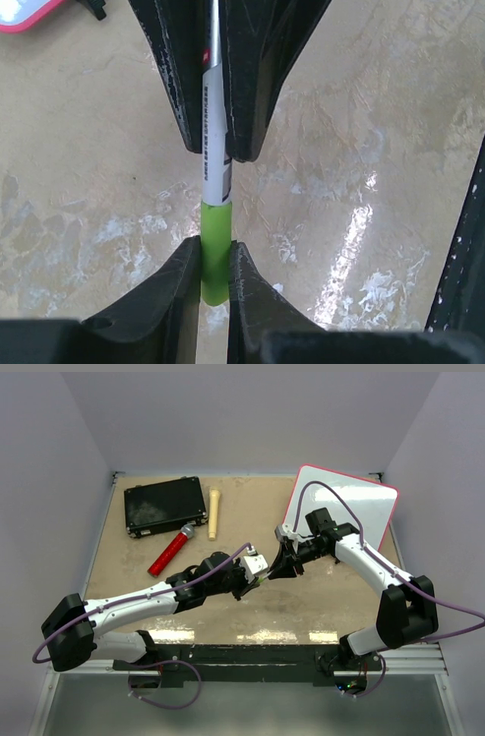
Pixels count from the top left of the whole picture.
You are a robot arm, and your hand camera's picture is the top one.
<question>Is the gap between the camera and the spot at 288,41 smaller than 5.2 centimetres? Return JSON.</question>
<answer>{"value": false}</answer>
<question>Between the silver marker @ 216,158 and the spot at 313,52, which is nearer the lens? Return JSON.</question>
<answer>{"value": "silver marker @ 216,158"}</answer>
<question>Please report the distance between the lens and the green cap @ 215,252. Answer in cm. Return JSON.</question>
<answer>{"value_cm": 13.8}</answer>
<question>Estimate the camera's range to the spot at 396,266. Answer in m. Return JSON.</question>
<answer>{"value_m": 0.284}</answer>
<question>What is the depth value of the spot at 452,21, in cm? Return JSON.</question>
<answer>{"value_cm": 33.8}</answer>
